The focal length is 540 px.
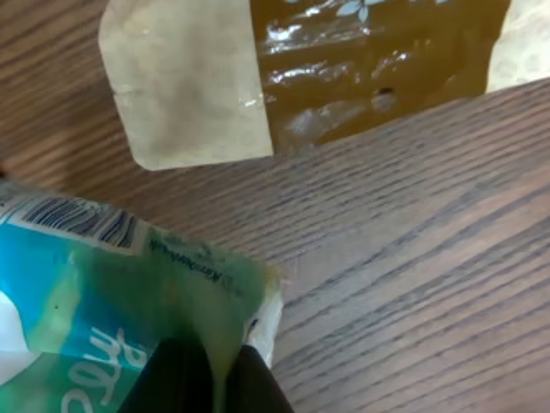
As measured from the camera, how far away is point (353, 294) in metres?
0.210

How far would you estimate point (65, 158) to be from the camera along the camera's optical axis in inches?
7.27

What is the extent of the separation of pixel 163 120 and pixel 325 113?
4.8 cm

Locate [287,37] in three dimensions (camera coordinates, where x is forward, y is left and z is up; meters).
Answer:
(0.140, -0.003, 0.044)

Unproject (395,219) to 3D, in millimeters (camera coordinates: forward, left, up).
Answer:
(197, -42, -4)

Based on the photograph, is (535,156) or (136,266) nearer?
(136,266)

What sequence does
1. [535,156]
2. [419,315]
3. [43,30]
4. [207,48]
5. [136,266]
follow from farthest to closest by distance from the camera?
[419,315], [535,156], [43,30], [207,48], [136,266]

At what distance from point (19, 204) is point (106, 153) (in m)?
0.079

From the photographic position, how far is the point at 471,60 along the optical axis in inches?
6.27

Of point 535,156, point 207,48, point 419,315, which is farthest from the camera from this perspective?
point 419,315

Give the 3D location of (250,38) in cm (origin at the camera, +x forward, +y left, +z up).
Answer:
(14.0, 0.6, 4.4)

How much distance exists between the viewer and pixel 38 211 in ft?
0.348

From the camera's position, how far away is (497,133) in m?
0.185

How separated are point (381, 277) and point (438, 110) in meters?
0.065

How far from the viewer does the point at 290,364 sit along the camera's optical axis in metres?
0.224

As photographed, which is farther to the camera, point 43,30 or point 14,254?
point 43,30

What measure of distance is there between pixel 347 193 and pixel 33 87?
0.114m

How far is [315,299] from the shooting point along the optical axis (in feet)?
0.692

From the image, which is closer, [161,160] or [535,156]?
[161,160]

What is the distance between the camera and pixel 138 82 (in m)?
0.150

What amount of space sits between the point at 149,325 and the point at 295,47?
0.276ft

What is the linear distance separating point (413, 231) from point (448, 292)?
0.098 ft

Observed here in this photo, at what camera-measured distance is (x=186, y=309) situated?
0.094 m
